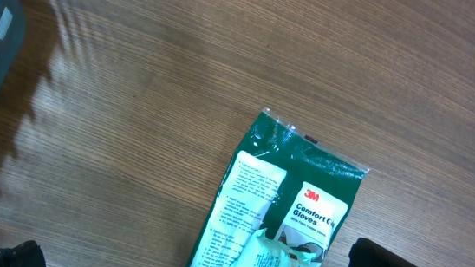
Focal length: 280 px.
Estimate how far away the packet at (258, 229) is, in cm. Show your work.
Physical size: about 12.4 cm
Edge pixels: (211, 207), (323, 259)
Apparent size = sqrt((323 - 211)^2 + (259 - 207)^2) = 123 px
Depth = focal length * physical size / apparent size = 280 * 12.4 / 123 = 28.2 cm
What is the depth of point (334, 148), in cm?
29.7
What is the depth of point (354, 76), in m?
0.300
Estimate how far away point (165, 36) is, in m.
0.266
